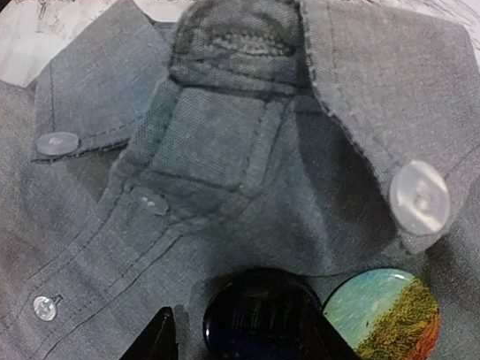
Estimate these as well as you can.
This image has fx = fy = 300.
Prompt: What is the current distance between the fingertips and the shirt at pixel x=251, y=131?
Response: The shirt at pixel x=251, y=131 is 6.6 cm away.

